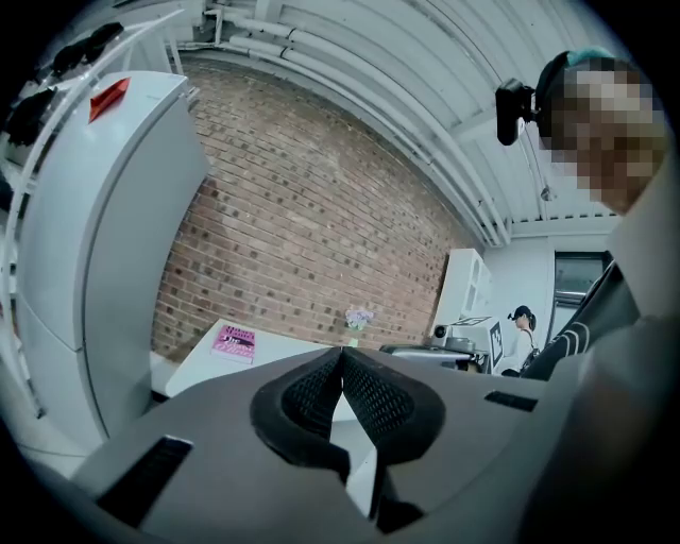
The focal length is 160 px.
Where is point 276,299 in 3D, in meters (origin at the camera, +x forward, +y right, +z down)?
(0.972, -0.402, 0.176)

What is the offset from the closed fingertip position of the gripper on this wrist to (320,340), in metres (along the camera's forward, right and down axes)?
(0.998, -0.152, 0.450)

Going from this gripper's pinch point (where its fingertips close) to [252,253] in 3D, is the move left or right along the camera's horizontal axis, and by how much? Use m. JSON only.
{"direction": "left", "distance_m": 0.541}

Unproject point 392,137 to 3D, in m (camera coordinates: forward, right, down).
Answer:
(1.321, 0.538, -1.377)

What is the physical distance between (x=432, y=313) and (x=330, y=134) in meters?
2.077

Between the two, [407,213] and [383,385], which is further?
[407,213]

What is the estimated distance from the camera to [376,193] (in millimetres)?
1281

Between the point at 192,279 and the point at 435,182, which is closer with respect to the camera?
the point at 192,279

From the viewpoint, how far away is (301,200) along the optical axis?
1.016 metres

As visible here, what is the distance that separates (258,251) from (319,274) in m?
0.422

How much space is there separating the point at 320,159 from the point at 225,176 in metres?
0.673

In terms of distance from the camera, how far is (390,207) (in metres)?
1.350

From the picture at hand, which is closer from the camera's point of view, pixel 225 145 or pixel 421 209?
pixel 225 145

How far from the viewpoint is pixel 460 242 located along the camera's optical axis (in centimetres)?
194.7

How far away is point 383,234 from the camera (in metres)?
1.317

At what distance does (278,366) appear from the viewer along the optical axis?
76mm

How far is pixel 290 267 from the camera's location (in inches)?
39.57

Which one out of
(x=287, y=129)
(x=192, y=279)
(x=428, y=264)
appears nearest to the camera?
(x=192, y=279)

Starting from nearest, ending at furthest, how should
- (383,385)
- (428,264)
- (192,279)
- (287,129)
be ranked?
(383,385), (192,279), (287,129), (428,264)

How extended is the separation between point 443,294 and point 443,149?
154.0cm

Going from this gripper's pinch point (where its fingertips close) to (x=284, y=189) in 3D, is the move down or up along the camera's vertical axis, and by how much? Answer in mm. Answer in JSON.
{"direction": "up", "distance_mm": 596}

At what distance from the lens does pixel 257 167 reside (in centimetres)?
87.8

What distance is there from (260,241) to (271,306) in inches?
16.21

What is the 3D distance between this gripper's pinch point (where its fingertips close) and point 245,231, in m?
1.008

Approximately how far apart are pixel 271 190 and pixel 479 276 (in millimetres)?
2251

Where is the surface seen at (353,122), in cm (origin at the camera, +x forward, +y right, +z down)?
(116.4, 12.1, -137.8)

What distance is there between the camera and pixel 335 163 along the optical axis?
110.7 cm
